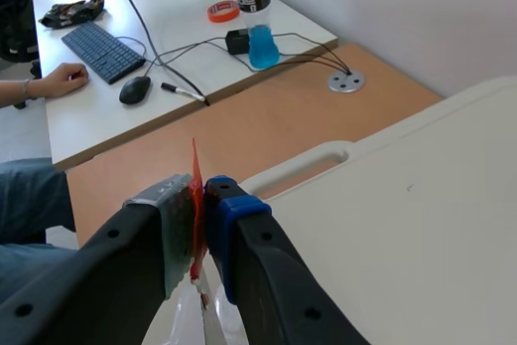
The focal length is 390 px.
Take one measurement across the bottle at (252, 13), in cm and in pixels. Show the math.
Physical size ~ 5.8 cm
Edge pixels: (242, 15), (269, 10)
Apparent size = sqrt((269 - 242)**2 + (15 - 10)**2) = 27 px
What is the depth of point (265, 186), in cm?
37.7
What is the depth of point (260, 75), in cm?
87.2
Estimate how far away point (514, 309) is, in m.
0.251
